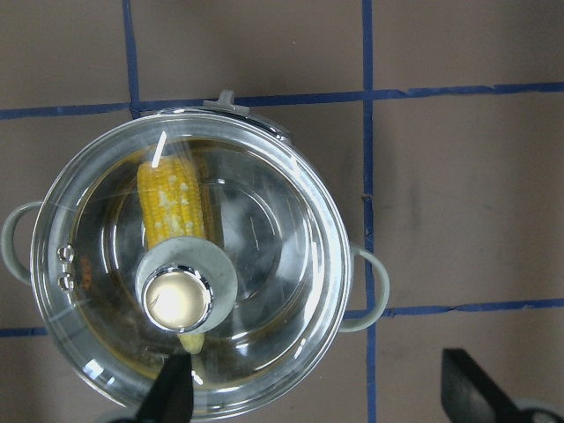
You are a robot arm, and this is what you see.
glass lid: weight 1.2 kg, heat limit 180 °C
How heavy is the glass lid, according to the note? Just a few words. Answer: 1.2 kg
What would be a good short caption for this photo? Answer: Corn in a pot under a glass lid
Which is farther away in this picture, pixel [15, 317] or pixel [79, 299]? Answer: pixel [15, 317]
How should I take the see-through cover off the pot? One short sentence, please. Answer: Grip the round knob in the middle and lift it straight up.
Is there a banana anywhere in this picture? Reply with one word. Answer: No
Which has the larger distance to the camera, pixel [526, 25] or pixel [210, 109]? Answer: pixel [526, 25]
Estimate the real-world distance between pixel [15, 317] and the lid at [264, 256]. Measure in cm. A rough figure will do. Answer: 30 cm
